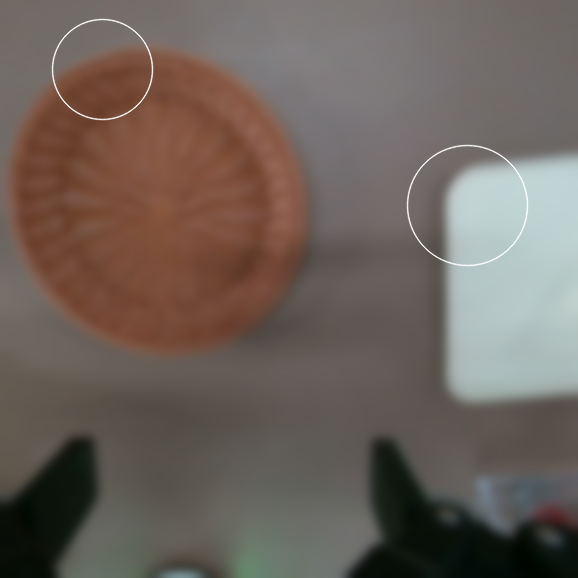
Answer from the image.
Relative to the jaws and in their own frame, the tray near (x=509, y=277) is 27 cm to the right, 1 cm up and 35 cm forward.
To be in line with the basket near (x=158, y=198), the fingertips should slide 10 cm to the left.
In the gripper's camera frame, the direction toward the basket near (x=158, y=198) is up.
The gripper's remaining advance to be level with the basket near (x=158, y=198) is 34 cm.
